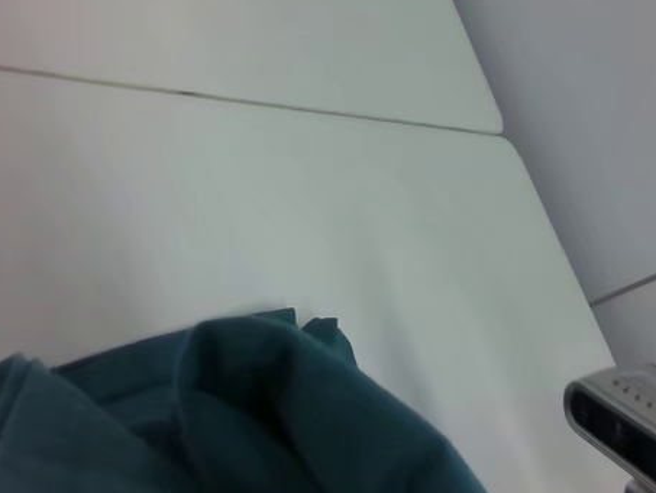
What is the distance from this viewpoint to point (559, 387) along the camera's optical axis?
30.39 inches

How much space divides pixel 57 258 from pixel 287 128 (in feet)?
0.785

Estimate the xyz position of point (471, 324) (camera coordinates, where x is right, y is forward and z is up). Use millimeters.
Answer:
(115, 708, -62)

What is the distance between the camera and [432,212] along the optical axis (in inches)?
29.09

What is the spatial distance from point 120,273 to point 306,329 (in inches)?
5.27

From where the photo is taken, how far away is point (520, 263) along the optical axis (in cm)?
81.9

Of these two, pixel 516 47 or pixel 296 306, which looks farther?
pixel 516 47

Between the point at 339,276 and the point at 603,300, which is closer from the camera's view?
the point at 339,276

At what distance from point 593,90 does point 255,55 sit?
1.317 ft

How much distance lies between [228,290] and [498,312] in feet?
1.007

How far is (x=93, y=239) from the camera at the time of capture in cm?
46.4

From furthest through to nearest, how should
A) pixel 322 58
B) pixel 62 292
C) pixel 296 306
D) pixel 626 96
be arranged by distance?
pixel 626 96
pixel 322 58
pixel 296 306
pixel 62 292

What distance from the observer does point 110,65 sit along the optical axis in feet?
1.731

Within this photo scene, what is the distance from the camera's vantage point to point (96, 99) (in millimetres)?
508

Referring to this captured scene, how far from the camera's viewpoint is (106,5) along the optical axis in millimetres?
548

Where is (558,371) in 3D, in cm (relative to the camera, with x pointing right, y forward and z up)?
(20.2, 78.2, -11.0)

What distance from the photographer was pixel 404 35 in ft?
2.761

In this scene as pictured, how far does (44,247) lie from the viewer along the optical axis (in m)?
0.439

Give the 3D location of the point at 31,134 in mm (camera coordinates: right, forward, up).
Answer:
(-155, 463, 59)

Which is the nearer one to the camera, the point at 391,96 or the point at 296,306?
the point at 296,306

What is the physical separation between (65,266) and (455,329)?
0.339 m

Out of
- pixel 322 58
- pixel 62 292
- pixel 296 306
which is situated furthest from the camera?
pixel 322 58

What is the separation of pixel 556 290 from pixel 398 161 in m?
0.229
